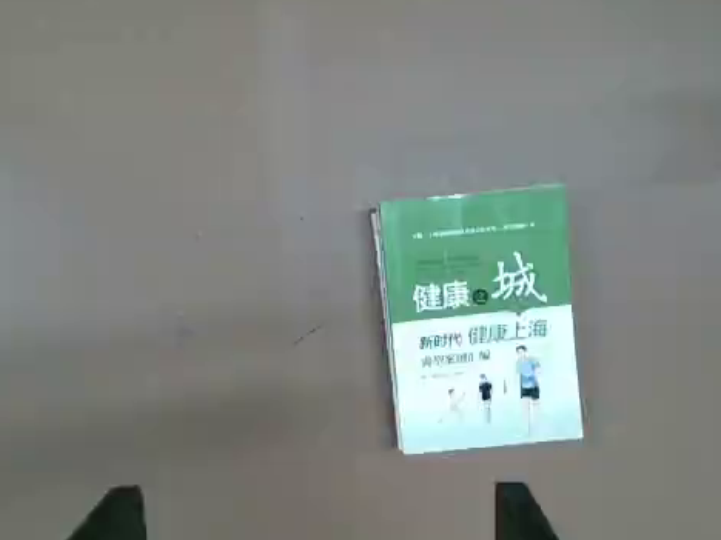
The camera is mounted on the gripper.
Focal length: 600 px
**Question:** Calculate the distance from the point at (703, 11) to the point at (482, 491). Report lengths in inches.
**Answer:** 21.0 in

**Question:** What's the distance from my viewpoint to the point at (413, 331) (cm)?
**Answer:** 55.5 cm

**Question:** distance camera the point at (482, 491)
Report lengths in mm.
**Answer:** 604 mm

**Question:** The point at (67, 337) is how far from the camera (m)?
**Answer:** 0.583 m

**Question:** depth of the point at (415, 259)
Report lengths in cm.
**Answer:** 55.2 cm

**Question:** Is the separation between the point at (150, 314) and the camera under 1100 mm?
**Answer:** Yes

